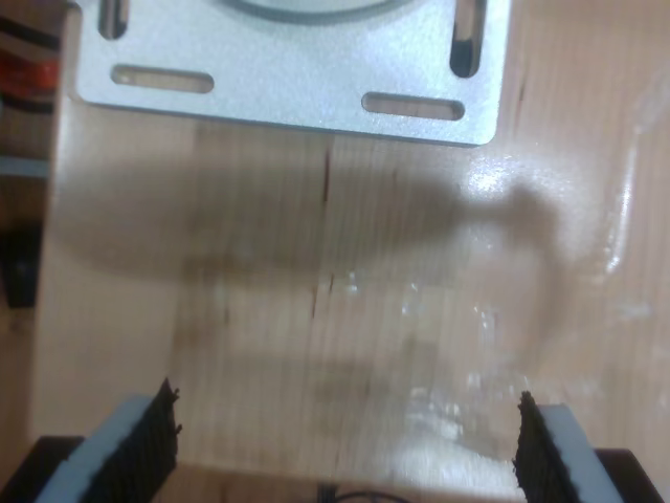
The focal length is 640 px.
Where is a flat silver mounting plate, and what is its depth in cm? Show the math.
Location: (304, 89)
Edges: (75, 73), (503, 73)
Size in the image = 503 − 75 = 428 px
Physical size ≈ 13.4 cm
Depth = focal length × physical size ÷ size in the image = 640 × 13.4 ÷ 428 = 20.0 cm
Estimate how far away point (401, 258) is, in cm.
21.2
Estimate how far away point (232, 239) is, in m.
0.212
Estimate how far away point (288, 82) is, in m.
0.202
